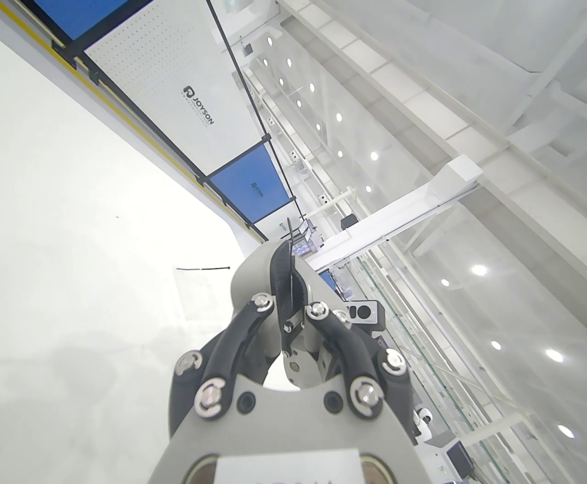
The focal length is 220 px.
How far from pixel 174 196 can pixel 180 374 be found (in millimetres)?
481

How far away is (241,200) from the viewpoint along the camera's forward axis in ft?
9.79

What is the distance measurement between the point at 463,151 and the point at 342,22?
305.8cm

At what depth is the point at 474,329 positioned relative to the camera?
356.6 centimetres

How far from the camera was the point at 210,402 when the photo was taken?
6.0 cm

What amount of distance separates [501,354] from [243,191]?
472.9 centimetres

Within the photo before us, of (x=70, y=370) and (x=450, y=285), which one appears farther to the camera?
(x=450, y=285)

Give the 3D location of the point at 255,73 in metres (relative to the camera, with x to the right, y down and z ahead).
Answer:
(-0.886, -4.839, 5.506)

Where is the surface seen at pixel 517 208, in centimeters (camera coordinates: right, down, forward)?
(230.6, -46.6, 203.0)

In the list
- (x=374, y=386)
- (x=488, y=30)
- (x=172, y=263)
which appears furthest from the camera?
(x=488, y=30)

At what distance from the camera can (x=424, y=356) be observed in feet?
14.87

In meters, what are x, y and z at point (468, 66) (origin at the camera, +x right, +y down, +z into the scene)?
(1.891, -1.980, 2.076)

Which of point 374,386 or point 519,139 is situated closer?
point 374,386

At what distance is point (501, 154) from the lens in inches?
85.33

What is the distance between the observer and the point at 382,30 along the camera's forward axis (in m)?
2.76

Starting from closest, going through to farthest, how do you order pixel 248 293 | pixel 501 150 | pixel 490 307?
pixel 248 293, pixel 501 150, pixel 490 307

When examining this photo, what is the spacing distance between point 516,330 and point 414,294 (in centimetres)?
171.0

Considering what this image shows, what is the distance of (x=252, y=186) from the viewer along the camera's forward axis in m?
2.84

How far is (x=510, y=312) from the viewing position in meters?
2.78

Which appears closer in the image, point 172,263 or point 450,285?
point 172,263

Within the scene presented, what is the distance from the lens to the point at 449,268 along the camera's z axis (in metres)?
3.56

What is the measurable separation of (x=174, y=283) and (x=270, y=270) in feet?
0.88

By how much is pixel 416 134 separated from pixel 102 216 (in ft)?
12.67
